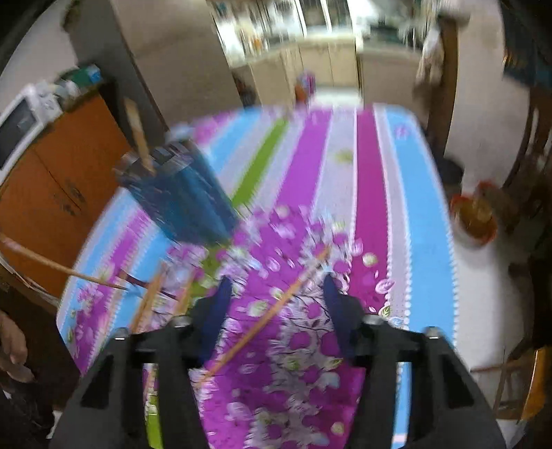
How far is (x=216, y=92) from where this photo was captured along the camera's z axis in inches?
38.42

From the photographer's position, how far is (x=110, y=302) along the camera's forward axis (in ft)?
0.900

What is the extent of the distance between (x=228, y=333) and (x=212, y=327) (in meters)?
0.155

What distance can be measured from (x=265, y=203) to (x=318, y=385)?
0.828 ft

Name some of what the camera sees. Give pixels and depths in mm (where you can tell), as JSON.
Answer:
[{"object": "holder", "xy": [182, 200], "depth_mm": 214}, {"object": "bowl", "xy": [476, 217]}, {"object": "loose chopstick", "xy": [272, 311], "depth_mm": 220}]

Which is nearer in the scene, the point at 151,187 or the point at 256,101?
the point at 151,187

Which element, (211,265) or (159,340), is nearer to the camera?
(159,340)

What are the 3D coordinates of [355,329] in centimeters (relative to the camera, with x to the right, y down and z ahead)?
(3.2, 4.1, 7.3)

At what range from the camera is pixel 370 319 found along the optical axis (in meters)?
0.075

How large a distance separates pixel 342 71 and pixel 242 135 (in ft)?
8.720

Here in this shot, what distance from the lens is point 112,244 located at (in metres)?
0.365

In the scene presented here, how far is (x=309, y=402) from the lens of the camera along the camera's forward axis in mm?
151

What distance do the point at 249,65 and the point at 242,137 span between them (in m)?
1.302

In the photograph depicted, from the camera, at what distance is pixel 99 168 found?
0.712 metres

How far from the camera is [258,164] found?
1.270 feet

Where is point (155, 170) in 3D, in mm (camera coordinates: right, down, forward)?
(-125, -57, 191)

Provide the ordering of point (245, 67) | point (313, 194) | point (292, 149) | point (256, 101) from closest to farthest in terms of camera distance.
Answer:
1. point (313, 194)
2. point (292, 149)
3. point (245, 67)
4. point (256, 101)

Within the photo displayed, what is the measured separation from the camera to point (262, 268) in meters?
0.255
